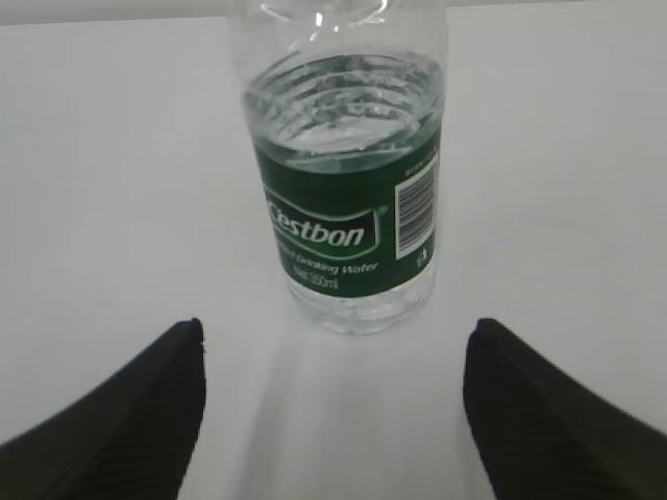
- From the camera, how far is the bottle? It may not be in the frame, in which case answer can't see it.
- approximately 0.129 meters
